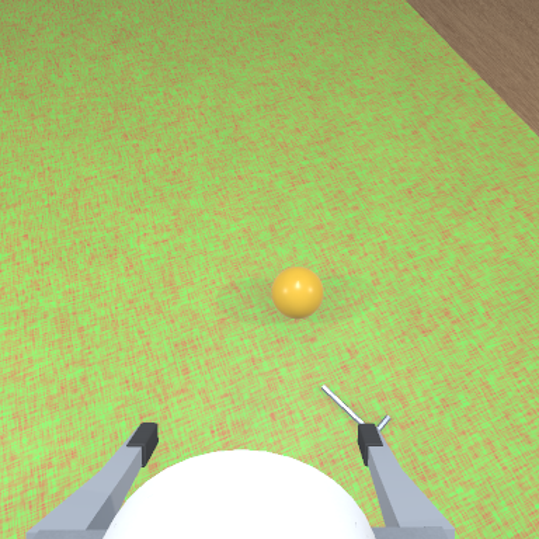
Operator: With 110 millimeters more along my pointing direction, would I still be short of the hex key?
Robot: Yes.
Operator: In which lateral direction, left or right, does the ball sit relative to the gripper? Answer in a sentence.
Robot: Relative to the gripper, the ball is on the right.
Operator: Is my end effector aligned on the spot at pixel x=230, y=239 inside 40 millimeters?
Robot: No.
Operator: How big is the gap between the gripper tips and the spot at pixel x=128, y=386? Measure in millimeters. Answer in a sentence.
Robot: The spot at pixel x=128, y=386 sits 307 millimeters from the gripper's fingertips.
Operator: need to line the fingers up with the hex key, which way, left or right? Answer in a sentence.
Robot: Relative to my fingers, the hex key is on my right.
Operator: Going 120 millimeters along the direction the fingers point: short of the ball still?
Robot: Yes.
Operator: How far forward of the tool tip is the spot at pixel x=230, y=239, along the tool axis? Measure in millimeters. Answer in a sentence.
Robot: The spot at pixel x=230, y=239 lies ahead of the gripper tips, along the gripper axis, by 369 millimeters.
